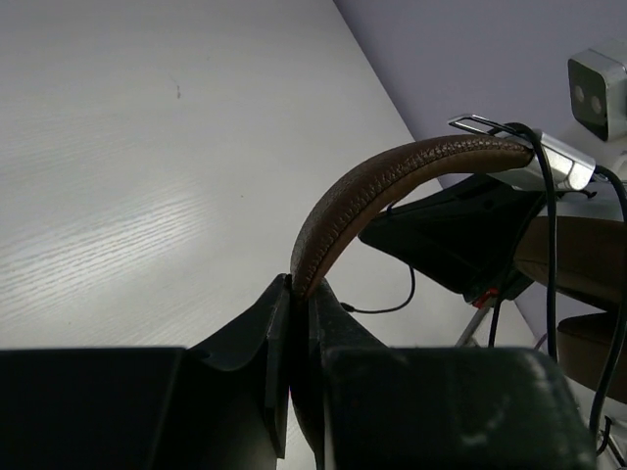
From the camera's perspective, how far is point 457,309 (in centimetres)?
66.1

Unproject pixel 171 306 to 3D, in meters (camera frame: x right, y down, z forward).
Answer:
(-0.140, 0.064, 0.369)

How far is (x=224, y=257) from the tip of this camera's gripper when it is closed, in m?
0.290

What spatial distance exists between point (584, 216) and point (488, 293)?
101mm

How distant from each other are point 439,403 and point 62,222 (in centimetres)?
38.6

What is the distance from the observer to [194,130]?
455 millimetres

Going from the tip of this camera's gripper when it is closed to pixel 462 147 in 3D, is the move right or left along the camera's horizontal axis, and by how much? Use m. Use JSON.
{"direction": "right", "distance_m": 0.054}

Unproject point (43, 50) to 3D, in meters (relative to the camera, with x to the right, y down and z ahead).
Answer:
(-0.272, -0.190, 0.379)

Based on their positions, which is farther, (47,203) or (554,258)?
(47,203)

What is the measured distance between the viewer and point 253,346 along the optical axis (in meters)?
0.080

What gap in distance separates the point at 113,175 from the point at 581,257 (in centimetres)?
38.9

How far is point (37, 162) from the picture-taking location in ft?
1.117

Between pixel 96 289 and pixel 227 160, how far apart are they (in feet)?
0.703

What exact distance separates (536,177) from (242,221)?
0.353 meters

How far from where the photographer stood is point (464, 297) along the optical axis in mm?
259

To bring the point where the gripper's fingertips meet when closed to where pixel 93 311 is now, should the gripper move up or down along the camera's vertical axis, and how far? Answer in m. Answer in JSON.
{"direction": "down", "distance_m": 0.045}

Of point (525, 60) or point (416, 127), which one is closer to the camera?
point (525, 60)

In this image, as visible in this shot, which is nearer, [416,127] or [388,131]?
[388,131]

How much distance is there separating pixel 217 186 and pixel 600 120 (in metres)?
0.363

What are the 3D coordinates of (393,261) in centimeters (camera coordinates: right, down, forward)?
(12.0, 3.4, 60.1)

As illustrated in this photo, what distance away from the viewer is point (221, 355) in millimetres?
73

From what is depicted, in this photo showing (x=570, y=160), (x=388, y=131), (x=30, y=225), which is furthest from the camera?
(x=388, y=131)

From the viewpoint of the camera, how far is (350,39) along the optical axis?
756mm

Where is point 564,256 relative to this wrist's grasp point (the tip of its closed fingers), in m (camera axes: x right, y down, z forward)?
(0.107, -0.010, 0.006)

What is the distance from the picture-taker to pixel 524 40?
617mm

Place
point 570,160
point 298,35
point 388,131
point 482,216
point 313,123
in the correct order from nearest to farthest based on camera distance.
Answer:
point 570,160 < point 482,216 < point 313,123 < point 298,35 < point 388,131

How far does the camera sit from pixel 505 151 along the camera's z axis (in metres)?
0.128
